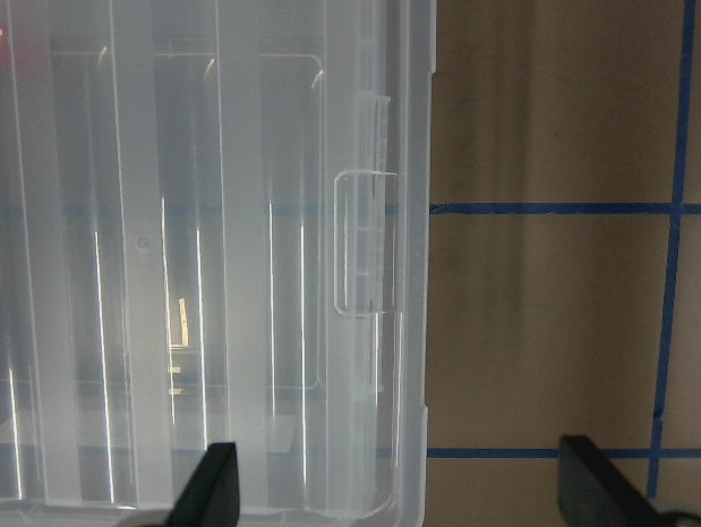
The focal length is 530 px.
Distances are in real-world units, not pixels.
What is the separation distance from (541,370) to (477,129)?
0.23 m

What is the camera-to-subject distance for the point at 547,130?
47.1 cm

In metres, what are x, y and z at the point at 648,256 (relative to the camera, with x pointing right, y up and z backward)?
(0.276, 0.006, -0.485)

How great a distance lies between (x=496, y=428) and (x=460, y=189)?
0.23 metres

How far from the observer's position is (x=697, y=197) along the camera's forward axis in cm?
47.6

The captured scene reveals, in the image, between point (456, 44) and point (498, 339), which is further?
point (498, 339)

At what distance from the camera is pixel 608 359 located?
0.50 meters

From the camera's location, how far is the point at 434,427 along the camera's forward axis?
0.51m

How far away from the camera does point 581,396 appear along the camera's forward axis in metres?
0.50

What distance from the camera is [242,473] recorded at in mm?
426

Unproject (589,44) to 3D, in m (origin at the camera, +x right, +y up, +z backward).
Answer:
(0.211, 0.193, -0.460)

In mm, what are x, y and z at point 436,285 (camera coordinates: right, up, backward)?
(81, -20, -492)

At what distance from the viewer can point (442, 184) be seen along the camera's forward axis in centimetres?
48.0

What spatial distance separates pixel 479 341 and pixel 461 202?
13.3 centimetres

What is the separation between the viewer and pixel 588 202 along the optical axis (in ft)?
1.57

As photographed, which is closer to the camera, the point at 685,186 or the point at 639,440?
the point at 685,186

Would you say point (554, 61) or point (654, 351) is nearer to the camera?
point (554, 61)

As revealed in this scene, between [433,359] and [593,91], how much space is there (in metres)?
0.28

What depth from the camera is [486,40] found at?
18.17 inches

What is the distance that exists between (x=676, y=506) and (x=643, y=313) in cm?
19.9

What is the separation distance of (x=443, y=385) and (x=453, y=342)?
0.04m
